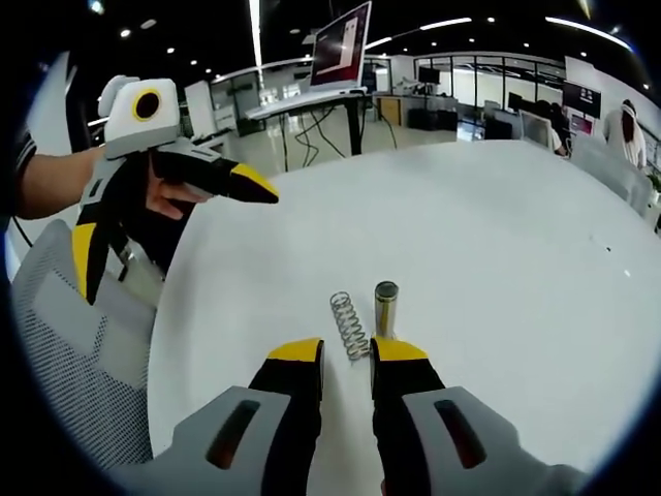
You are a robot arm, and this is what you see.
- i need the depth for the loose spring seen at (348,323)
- Approximately 14.8 cm.
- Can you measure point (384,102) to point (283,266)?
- Approximately 498.1 cm.
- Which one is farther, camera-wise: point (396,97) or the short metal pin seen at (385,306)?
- Point (396,97).
